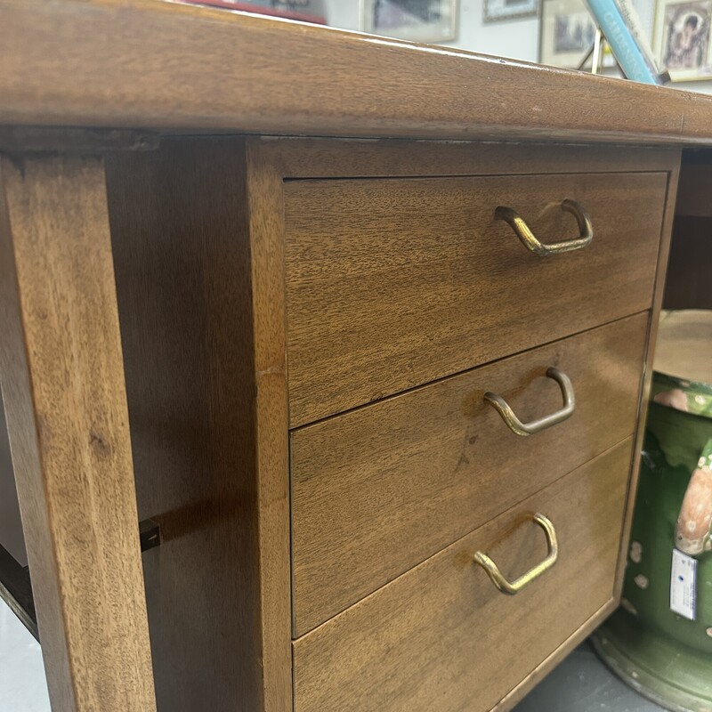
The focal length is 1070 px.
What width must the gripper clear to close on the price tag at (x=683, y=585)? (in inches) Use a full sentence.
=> The span of the price tag at (x=683, y=585) from edge to edge is 1.3 inches.
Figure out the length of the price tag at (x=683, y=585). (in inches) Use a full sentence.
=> The object referred to as the price tag at (x=683, y=585) is roughly 3.4 inches long.
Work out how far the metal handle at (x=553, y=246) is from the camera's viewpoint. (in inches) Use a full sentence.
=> From the lens, the metal handle at (x=553, y=246) is about 37.9 inches away.
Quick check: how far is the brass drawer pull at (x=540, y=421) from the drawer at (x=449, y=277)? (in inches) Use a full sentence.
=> The estimated distance from the drawer at (x=449, y=277) to the brass drawer pull at (x=540, y=421) is 7.4 inches.
